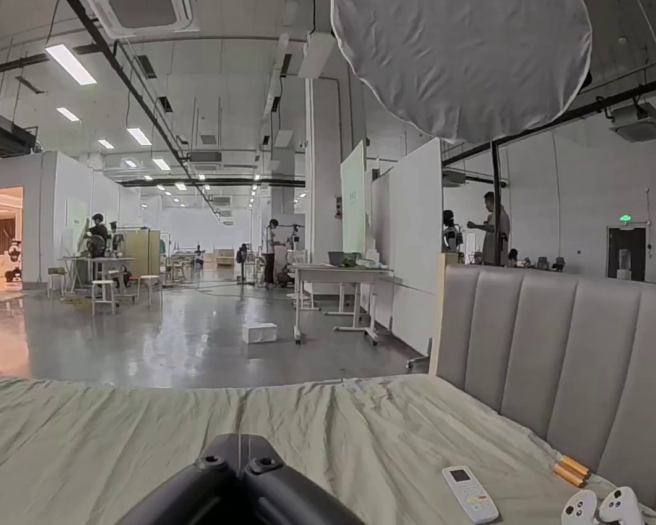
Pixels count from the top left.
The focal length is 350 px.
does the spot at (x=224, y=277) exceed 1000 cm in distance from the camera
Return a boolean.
false

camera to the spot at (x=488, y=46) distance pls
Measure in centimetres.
90 cm

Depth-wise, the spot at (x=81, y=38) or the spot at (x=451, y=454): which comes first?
the spot at (x=451, y=454)

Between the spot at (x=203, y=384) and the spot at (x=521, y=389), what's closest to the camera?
the spot at (x=521, y=389)

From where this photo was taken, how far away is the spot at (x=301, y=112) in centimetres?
704 cm

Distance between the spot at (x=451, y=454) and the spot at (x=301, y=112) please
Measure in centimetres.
737 cm

